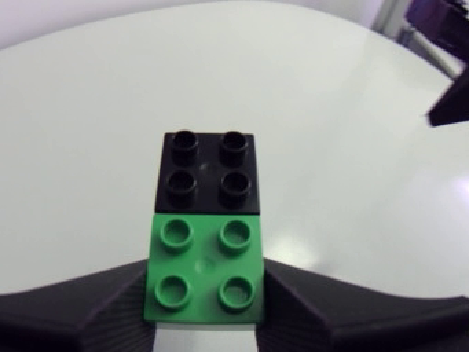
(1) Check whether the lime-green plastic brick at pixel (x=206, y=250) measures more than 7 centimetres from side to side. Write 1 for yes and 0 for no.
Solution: 0
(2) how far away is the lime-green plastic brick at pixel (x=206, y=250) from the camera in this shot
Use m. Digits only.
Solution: 0.088
